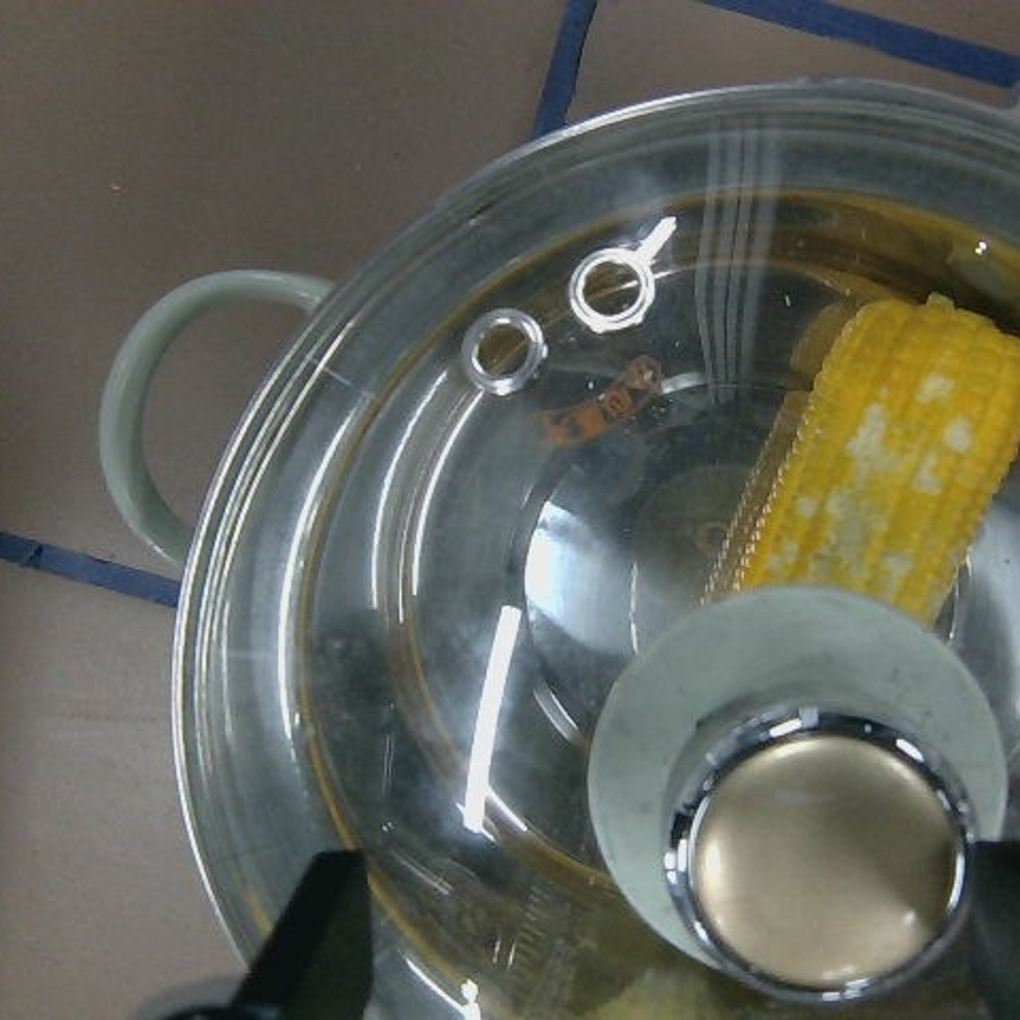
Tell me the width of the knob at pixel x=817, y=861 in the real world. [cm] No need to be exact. Around 6 cm
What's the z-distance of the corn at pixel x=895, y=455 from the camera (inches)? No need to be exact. Around 9 in
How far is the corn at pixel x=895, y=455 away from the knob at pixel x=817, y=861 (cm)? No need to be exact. Around 11 cm
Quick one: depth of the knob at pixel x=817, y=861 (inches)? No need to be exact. Around 6 in
